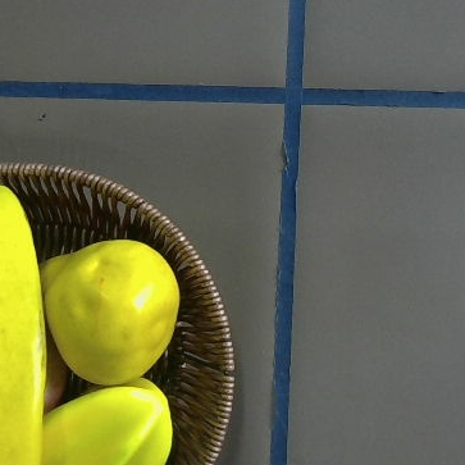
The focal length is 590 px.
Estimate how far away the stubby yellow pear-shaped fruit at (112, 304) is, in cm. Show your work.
Real size: about 7.4 cm
Endpoints: (92, 243), (137, 377)
Apparent size = sqrt((137 - 92)^2 + (377 - 243)^2) = 141 px
Depth = focal length * real size / apparent size = 590 * 7.4 / 141 = 31.0 cm
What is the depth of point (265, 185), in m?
0.368
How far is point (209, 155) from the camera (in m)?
0.370
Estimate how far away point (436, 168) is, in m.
0.362
